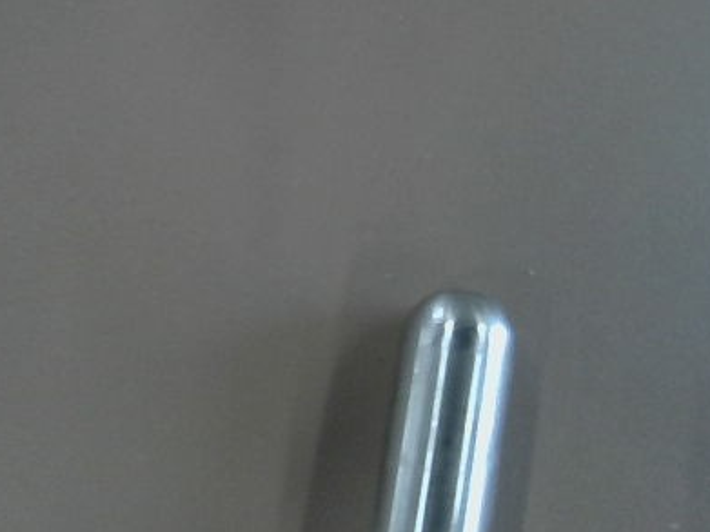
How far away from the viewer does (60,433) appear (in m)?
0.184

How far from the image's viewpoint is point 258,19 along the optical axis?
0.633ft

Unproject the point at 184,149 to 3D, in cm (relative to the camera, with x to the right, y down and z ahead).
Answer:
(-3.9, -2.7, 19.0)

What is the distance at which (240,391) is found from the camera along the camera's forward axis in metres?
0.188

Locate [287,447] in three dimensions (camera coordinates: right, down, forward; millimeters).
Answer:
(-15, 40, 188)

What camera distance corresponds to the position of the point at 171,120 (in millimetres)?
190

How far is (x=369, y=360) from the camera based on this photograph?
0.627ft

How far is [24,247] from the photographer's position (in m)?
0.185

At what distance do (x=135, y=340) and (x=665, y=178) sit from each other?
0.413ft

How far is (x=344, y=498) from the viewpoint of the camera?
18.9 centimetres

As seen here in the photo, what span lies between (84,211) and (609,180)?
12.0cm

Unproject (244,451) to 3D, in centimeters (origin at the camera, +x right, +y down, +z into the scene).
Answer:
(-2.5, 4.1, 18.8)

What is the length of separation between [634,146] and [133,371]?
0.410 ft

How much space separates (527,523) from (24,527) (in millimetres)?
111

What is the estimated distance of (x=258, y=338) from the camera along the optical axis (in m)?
0.189

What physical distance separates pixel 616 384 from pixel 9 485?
0.137 metres

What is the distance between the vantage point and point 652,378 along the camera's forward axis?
0.648 feet

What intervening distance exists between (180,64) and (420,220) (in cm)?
6.6
